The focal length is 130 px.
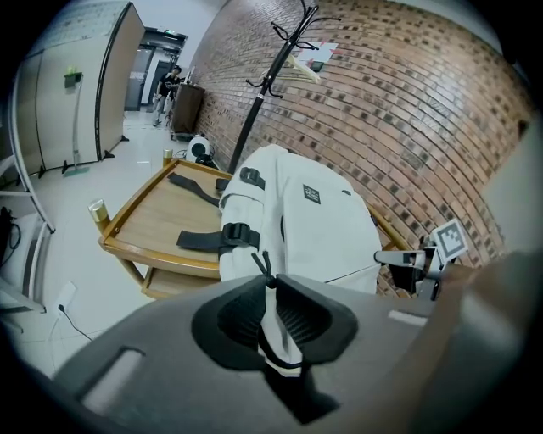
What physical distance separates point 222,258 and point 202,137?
1814 millimetres

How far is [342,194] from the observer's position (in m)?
0.285

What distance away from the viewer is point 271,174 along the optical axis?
0.834ft

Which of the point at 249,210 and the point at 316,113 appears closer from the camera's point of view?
the point at 249,210

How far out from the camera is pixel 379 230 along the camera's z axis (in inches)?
23.06

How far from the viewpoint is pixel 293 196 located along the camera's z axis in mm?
207

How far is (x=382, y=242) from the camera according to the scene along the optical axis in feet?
1.910

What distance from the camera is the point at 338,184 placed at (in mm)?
317

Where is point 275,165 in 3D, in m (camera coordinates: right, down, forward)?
(0.009, -0.107, 0.270)

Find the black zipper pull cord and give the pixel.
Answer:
[267, 269]

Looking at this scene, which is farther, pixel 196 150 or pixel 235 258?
pixel 196 150

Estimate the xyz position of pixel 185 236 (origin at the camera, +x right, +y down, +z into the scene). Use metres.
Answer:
(-0.123, 0.031, 0.162)

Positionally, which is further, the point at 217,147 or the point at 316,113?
the point at 217,147

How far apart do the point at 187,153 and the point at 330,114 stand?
1657 mm

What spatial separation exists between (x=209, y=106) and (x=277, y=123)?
164.8 cm

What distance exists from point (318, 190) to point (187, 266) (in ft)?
0.822

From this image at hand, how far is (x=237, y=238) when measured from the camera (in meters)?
0.154

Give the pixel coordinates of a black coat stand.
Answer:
(267, 77)

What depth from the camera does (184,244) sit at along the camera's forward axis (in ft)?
0.506
